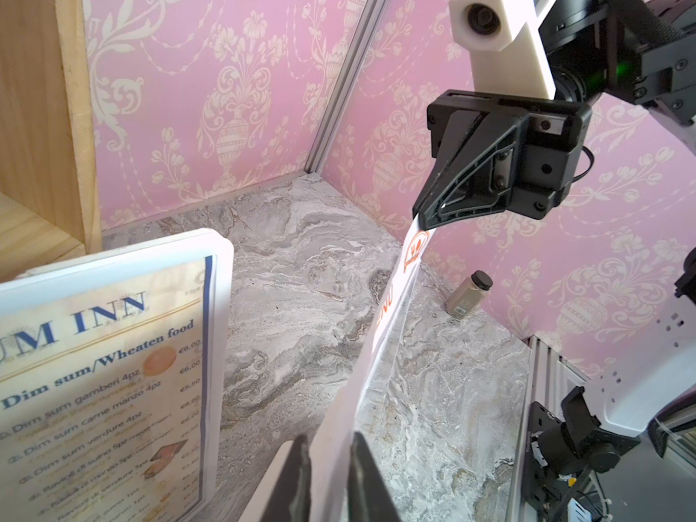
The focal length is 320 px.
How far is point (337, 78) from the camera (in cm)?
80.3
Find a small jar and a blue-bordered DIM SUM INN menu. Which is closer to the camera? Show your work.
Small jar: pixel (468, 295), depth: about 68.5 cm
Blue-bordered DIM SUM INN menu: pixel (49, 382), depth: about 14.2 cm
Depths: 14.2 < 68.5
Closer: blue-bordered DIM SUM INN menu
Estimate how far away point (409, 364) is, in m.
0.577
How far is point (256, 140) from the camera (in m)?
0.701
